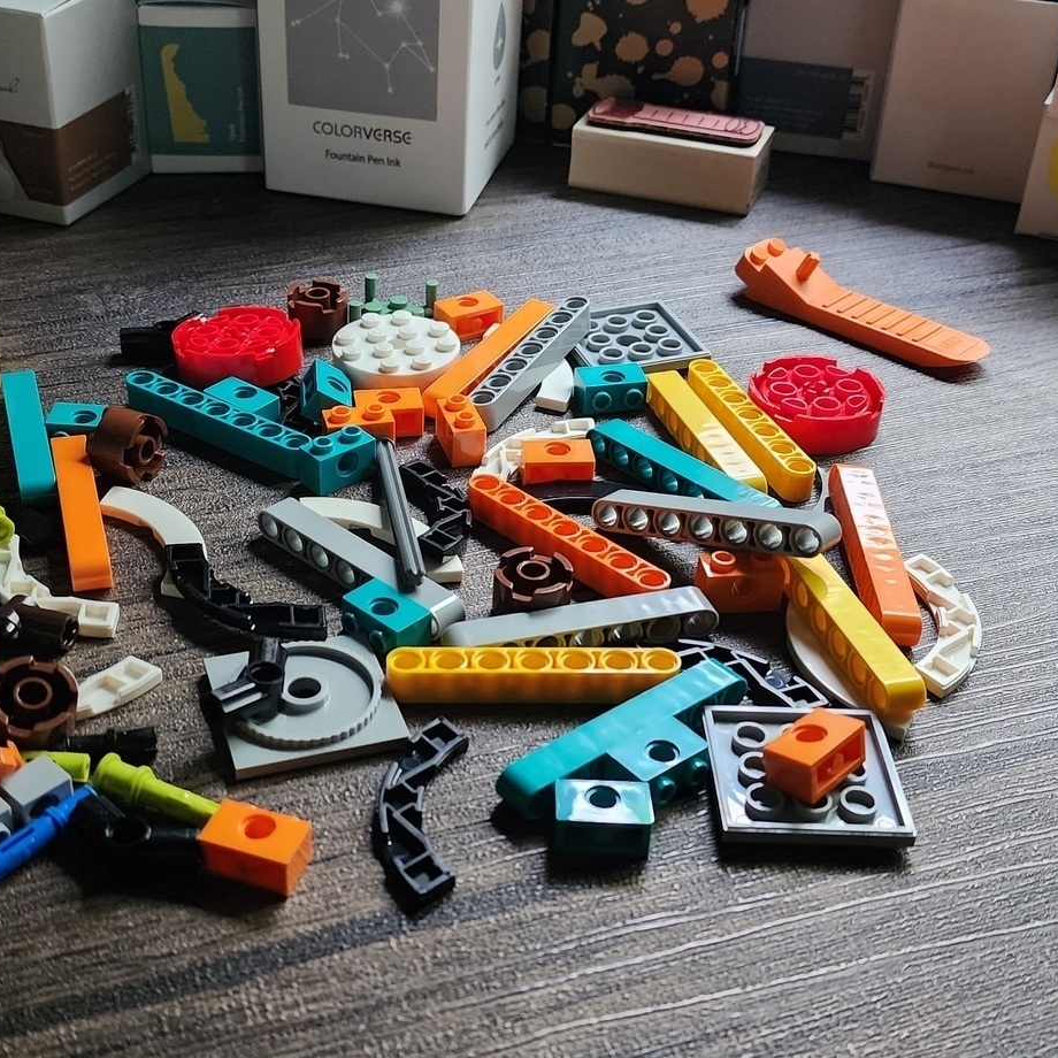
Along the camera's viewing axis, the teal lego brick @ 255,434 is 40 centimeters out.
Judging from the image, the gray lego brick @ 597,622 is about 5 centimeters long.
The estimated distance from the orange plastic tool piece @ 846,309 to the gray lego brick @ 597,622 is 13 centimeters.
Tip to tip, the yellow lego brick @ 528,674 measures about 5 centimeters.
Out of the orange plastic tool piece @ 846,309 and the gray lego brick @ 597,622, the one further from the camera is the orange plastic tool piece.
